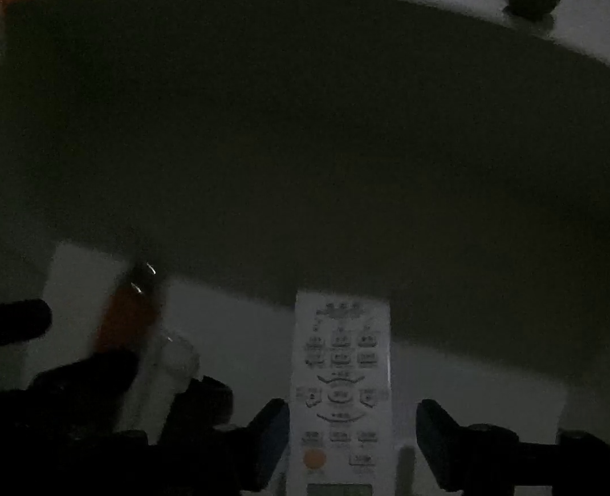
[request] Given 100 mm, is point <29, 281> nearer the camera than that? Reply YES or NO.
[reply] NO
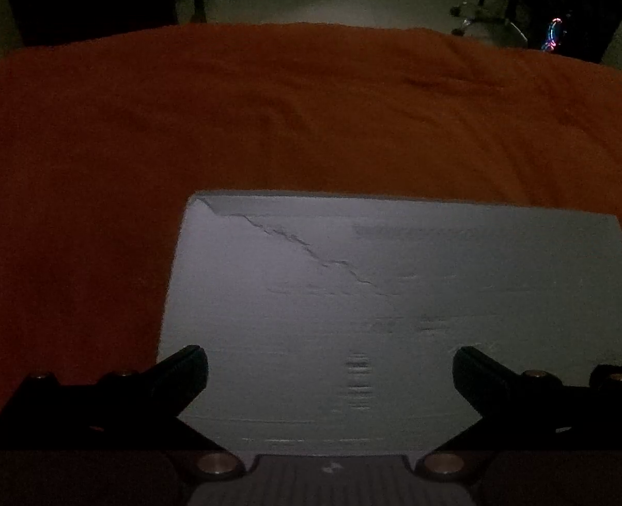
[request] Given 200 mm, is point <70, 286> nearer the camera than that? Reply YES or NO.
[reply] NO
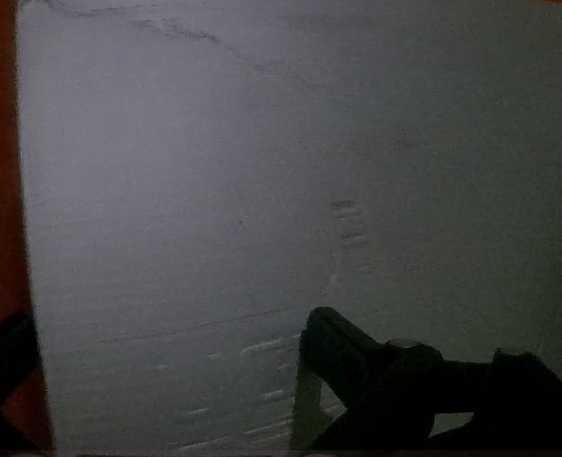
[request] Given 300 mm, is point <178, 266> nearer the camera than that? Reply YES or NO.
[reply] YES
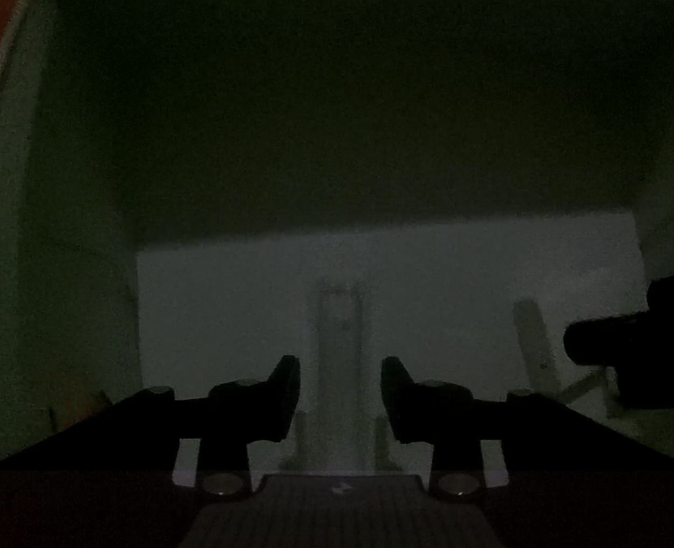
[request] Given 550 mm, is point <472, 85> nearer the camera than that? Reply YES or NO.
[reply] YES
